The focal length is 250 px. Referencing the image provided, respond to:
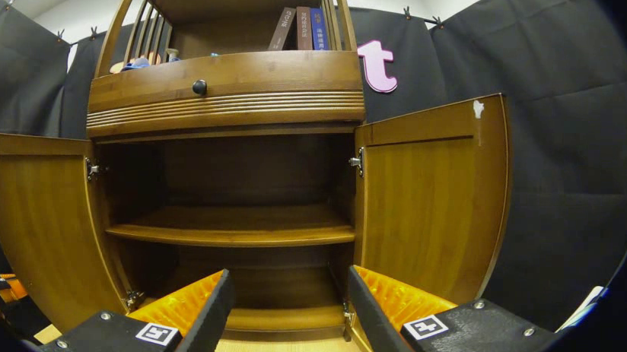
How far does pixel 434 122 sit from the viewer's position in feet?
0.699

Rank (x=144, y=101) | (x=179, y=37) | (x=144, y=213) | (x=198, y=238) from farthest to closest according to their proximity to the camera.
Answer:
(x=179, y=37), (x=144, y=213), (x=198, y=238), (x=144, y=101)

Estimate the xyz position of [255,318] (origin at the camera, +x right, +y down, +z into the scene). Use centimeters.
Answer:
(-13.5, 42.6, 51.4)

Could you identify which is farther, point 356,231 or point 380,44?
point 380,44

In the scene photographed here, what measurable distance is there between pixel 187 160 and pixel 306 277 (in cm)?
60.5

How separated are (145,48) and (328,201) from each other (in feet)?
2.822

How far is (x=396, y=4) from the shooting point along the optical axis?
3.942 feet

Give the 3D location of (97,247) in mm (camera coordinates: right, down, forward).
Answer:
(-463, 197, 351)

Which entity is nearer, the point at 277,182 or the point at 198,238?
the point at 198,238

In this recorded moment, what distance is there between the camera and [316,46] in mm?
600

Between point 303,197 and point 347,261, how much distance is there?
12.99 inches

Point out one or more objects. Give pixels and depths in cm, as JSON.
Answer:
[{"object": "bare shelf", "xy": [230, 231], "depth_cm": 48.3}, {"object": "drawer knob", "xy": [199, 87], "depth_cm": 34.9}]

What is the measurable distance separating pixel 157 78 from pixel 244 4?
0.557 meters

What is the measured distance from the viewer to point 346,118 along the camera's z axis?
0.403 m

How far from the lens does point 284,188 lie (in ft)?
2.644

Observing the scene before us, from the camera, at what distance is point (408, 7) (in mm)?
1010

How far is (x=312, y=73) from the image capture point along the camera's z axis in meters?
0.394

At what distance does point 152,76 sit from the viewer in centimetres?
34.5
